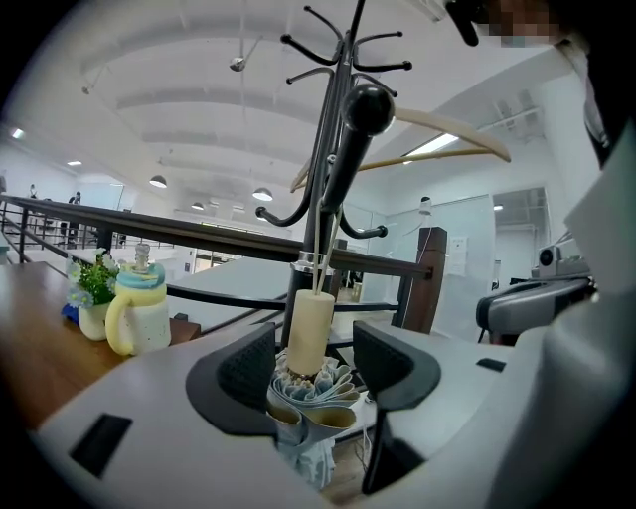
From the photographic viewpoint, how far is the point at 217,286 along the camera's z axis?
165.7 cm

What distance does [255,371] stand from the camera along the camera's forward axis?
0.062 metres

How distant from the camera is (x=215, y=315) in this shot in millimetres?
1691

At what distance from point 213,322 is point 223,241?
1.929m

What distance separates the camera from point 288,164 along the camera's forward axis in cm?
371.0

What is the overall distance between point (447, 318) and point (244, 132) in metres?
5.478

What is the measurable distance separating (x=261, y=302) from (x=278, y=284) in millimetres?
1450

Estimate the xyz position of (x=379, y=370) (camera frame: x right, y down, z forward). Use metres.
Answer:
(0.031, 0.059, 0.061)

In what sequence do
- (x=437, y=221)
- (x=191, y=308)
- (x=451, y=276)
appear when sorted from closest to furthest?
1. (x=191, y=308)
2. (x=451, y=276)
3. (x=437, y=221)

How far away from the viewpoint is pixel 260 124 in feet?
8.078

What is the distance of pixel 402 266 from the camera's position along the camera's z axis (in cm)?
68.3

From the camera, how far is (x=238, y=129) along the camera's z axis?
252.1cm

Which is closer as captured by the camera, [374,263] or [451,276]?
[374,263]

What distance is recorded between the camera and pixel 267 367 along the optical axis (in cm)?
7.1

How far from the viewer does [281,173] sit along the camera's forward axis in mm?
4072

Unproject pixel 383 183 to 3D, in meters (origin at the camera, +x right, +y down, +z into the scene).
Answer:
(1.611, -1.717, 3.328)

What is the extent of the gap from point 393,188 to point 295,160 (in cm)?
261.3

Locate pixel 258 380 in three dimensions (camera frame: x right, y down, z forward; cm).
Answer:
(-3.2, 6.9, 6.4)

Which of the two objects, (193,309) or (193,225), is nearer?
(193,225)

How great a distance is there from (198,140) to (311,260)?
4.712 m

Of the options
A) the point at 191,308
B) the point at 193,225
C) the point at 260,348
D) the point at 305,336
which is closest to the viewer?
the point at 260,348

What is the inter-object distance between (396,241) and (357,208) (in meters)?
1.229

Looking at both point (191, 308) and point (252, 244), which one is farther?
point (191, 308)
